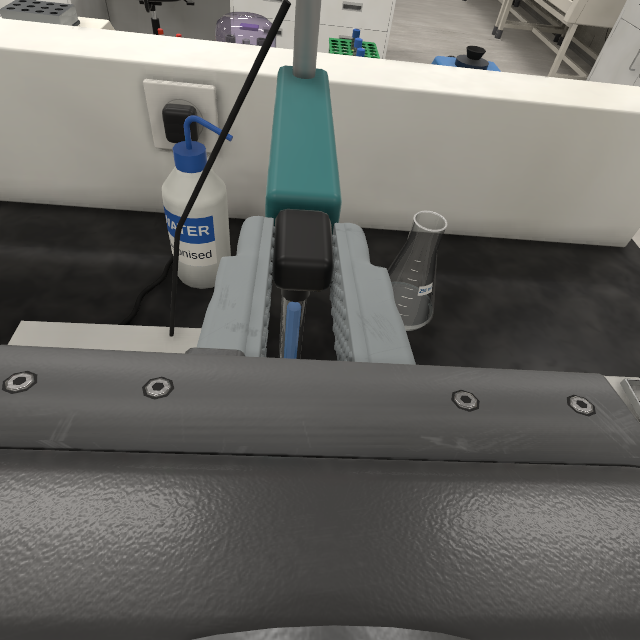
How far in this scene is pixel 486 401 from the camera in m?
0.07

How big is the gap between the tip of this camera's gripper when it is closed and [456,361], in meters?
0.41

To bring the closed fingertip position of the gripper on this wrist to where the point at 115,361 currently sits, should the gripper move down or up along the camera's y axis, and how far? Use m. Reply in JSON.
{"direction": "down", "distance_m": 0.034}

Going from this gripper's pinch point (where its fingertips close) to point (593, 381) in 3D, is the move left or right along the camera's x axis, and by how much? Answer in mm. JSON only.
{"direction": "right", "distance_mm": 57}

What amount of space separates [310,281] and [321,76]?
147 millimetres

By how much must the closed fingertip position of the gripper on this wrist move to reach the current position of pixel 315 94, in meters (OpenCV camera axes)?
(0.004, -0.083, 0.056)

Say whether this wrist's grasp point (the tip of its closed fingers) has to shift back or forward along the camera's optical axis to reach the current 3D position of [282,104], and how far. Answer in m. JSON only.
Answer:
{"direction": "forward", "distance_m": 0.045}

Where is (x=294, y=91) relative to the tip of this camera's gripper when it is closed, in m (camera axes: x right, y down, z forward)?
(-0.006, -0.085, 0.056)

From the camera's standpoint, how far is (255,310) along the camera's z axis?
4.37 inches

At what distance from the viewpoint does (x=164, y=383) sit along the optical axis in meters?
0.07

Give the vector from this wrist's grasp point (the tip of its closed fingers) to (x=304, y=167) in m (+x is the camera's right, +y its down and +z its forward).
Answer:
(0.001, -0.031, 0.008)

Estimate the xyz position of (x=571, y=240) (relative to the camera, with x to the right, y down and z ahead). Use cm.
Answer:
(40.4, -12.8, 71.5)

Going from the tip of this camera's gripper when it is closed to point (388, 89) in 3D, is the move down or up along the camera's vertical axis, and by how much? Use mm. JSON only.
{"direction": "up", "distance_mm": 253}

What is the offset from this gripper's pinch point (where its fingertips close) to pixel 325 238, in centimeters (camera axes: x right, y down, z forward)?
(0.8, 0.0, -1.3)

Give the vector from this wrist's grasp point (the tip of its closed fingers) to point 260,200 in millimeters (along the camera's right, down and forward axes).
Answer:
(-81, -148, 491)

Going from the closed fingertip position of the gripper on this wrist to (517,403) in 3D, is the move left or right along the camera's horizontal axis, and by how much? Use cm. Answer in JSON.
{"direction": "right", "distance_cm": 4.0}

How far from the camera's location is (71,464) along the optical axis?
0.06m

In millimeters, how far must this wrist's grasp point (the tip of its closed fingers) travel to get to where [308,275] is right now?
24

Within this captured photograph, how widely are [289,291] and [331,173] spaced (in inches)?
2.28
